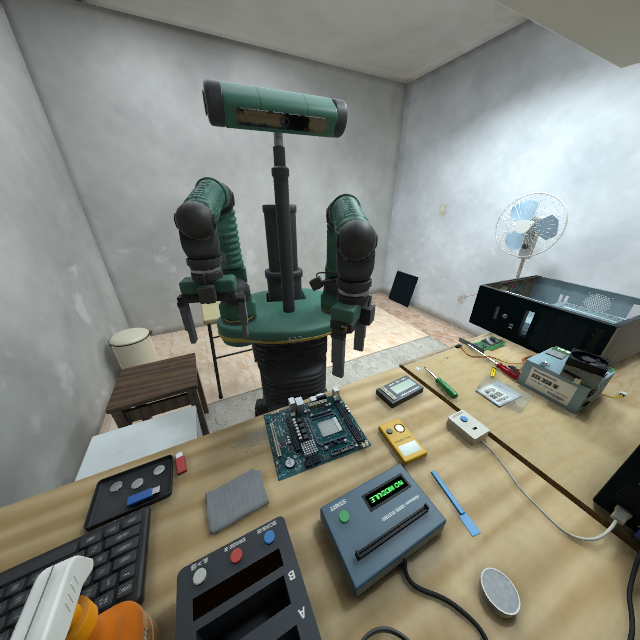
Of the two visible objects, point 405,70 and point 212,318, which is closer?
point 212,318

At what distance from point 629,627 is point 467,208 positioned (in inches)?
108.54

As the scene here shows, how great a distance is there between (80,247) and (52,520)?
2.071 meters

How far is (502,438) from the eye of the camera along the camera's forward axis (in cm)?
57.3

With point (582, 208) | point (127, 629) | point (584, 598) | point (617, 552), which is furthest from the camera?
point (582, 208)

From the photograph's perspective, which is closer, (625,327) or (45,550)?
(45,550)

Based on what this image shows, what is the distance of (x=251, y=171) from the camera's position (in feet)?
7.794

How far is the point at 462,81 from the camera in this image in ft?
7.230

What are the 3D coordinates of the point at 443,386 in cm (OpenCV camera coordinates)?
(36.3, 19.5, 71.3)

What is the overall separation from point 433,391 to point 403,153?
319.8 cm

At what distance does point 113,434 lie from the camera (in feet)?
3.414

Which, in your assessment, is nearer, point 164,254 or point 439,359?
point 439,359

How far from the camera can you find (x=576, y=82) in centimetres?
160.1

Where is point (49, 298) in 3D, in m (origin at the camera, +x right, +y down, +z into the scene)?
(-1.458, -0.116, 1.308)

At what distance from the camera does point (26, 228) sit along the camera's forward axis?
1.248 m

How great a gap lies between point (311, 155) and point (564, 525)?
9.950 ft

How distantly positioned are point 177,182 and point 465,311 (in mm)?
3086

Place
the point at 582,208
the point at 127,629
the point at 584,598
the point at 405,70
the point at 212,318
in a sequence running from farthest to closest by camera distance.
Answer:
the point at 405,70, the point at 582,208, the point at 212,318, the point at 584,598, the point at 127,629

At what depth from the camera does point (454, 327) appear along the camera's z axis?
2726 mm

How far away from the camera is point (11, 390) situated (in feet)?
3.138

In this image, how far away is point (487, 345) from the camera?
936 mm

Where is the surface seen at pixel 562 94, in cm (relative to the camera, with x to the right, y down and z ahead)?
(166.6, -154.9, 166.8)

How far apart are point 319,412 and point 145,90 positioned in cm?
269.9
